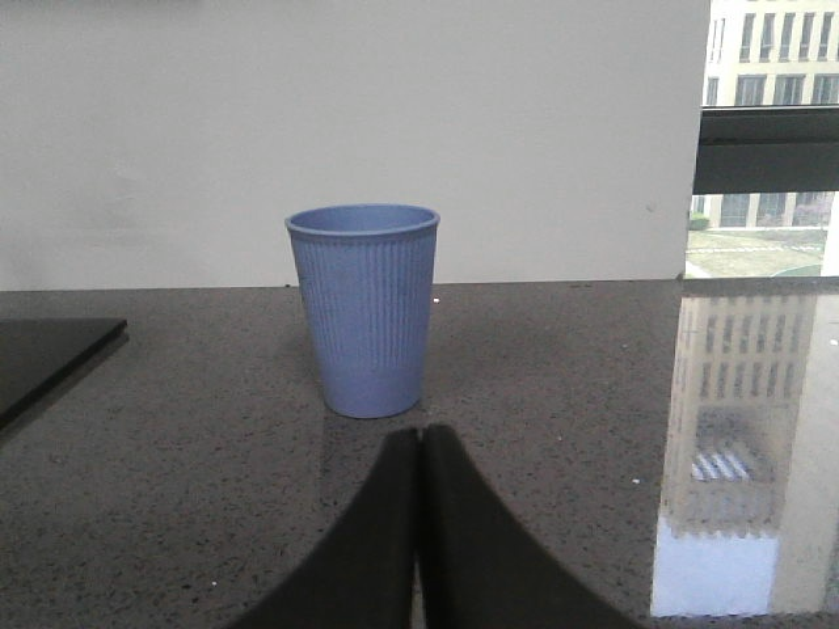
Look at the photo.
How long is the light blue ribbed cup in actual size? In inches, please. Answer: Judging from the image, the light blue ribbed cup is about 4.8 inches long.
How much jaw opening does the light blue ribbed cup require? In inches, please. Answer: The true width of the light blue ribbed cup is 2.5 inches.
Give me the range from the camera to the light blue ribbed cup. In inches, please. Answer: The light blue ribbed cup has a depth from the camera of 12.1 inches.
